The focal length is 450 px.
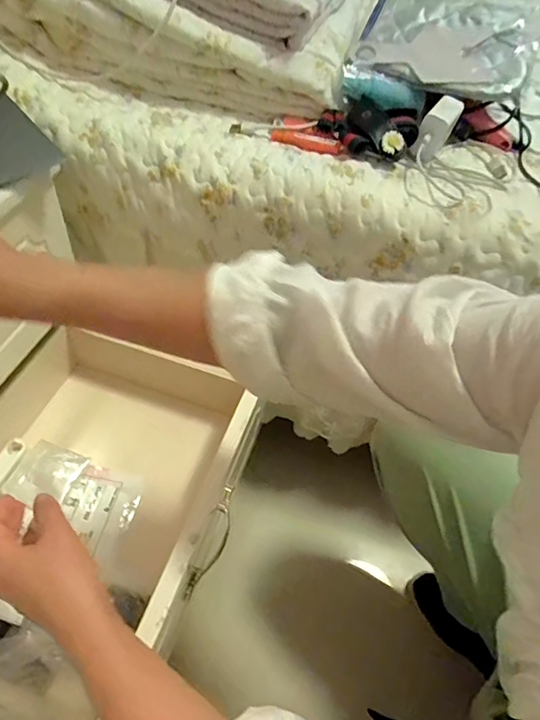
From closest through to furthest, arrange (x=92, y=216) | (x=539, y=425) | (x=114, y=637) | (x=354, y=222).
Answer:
(x=539, y=425)
(x=114, y=637)
(x=354, y=222)
(x=92, y=216)

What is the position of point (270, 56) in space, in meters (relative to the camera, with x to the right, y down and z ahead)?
(-0.002, -0.343, 0.554)

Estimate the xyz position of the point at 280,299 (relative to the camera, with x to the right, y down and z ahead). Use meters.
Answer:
(0.006, -0.040, 0.320)

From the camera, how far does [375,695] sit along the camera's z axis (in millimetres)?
578

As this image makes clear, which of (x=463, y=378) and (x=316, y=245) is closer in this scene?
(x=463, y=378)

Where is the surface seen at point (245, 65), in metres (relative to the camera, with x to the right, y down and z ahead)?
(-0.031, -0.341, 0.566)

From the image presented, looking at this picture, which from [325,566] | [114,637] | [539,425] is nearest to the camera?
[539,425]

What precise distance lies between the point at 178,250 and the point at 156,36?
237mm

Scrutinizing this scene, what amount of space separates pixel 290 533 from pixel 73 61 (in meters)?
0.72

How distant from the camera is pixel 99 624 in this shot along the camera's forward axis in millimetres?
279

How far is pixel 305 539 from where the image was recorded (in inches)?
27.59

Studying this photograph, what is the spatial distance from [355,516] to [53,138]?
67.6 centimetres

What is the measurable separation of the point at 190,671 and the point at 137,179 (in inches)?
24.76

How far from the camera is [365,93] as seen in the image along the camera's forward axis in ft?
1.93

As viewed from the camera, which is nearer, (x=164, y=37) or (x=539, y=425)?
(x=539, y=425)

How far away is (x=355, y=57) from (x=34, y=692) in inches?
31.46

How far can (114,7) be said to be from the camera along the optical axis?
0.55 metres

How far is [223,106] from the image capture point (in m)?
0.61

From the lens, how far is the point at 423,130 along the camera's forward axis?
1.837 feet

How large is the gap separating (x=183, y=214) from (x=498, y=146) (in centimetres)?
40.7

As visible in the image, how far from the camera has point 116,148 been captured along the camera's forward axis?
1.758ft

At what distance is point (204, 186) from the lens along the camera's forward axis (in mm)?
536

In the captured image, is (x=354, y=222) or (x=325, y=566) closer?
(x=354, y=222)
